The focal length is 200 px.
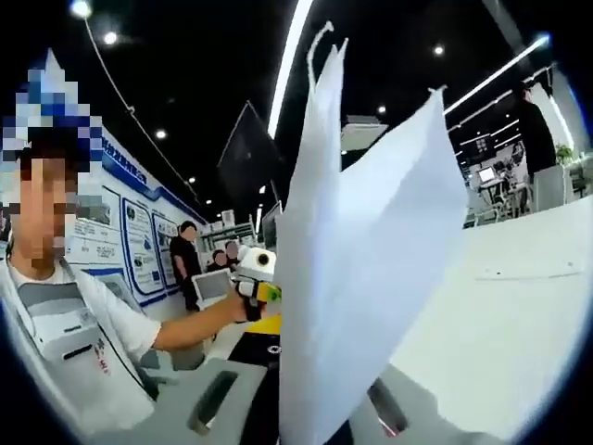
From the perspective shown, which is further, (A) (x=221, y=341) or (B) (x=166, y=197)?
(B) (x=166, y=197)

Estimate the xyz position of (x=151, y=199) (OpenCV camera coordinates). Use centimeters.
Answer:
(-216.8, -37.8, 230.2)

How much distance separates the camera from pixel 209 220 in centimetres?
567.0

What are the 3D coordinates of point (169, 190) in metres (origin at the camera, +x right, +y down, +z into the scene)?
(-2.462, -0.667, 3.137)

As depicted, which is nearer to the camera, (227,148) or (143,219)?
(227,148)

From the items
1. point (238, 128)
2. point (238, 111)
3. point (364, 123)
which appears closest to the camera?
point (238, 128)

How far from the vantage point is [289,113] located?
2789 millimetres

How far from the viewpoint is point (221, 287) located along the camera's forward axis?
74.66 inches

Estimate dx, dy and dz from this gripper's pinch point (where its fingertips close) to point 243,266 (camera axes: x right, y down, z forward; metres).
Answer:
(-0.111, 0.022, 0.220)

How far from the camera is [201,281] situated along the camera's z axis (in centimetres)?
184.5

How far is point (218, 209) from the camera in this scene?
5783 millimetres

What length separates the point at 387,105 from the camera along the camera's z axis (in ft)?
9.243

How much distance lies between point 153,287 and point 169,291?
16.72 inches

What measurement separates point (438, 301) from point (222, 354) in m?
0.452

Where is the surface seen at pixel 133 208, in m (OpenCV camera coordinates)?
(-1.973, -0.206, 1.743)

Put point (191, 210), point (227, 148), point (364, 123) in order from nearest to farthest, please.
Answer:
point (227, 148) → point (364, 123) → point (191, 210)

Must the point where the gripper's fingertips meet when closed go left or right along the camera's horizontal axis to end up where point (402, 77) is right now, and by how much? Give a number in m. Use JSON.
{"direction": "right", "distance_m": 1.652}

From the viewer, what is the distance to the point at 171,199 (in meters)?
3.234

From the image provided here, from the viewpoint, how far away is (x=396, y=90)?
2399mm

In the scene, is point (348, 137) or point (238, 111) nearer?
point (238, 111)

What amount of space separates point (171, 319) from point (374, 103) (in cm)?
459.0

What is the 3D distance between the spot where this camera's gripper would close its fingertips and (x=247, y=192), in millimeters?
998

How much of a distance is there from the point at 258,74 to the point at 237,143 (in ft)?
5.683

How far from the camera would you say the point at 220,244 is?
18.868 feet

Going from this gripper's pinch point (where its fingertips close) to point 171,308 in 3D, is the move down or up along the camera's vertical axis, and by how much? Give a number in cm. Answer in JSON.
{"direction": "down", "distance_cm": 106.5}

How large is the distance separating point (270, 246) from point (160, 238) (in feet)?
7.670

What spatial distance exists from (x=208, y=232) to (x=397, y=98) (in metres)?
5.258
